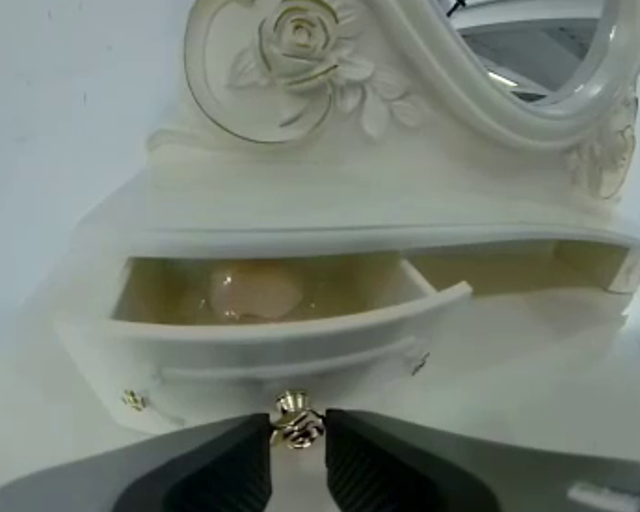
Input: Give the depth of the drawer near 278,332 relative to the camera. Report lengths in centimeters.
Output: 10cm
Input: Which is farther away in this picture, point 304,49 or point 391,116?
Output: point 391,116
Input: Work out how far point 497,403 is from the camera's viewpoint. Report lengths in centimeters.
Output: 16cm
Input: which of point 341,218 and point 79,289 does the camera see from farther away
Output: point 79,289
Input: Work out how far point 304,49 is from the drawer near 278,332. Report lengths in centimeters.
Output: 20cm
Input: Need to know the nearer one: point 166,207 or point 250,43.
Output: point 166,207
